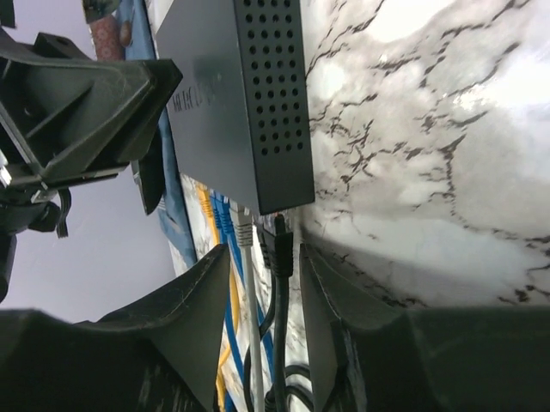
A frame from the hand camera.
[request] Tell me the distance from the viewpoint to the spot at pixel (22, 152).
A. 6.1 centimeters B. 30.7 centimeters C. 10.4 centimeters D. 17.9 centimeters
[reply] D
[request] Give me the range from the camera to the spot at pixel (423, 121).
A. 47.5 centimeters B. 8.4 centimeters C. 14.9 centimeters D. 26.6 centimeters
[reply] B
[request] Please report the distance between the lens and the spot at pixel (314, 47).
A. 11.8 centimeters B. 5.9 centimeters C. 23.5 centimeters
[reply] A
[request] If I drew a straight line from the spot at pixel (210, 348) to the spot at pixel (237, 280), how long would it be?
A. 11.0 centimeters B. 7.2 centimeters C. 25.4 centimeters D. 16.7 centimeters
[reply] D
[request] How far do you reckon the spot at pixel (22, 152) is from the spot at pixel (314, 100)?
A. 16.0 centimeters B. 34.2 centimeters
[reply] A
